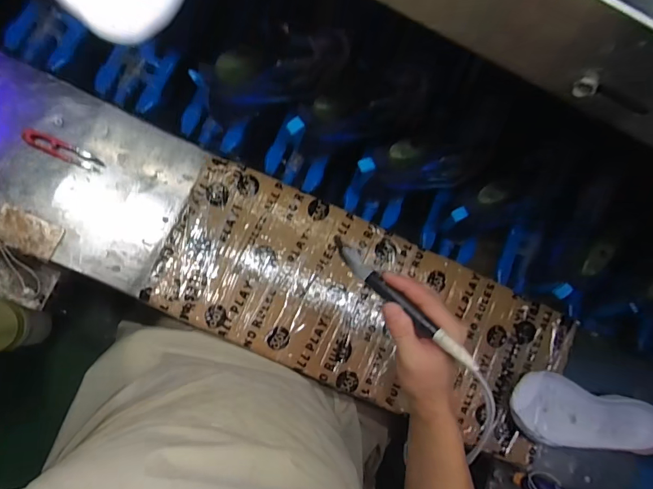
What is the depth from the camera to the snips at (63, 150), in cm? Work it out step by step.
Edge pixels: (22, 132), (102, 168)
Actual size across the view ~ 12.1 cm
Size in the image = sqrt((102 - 22)**2 + (168 - 132)**2) = 88 px
Focal length ~ 410 px
Depth = focal length * actual size / size in the image = 410 * 12.1 / 88 = 56.4 cm
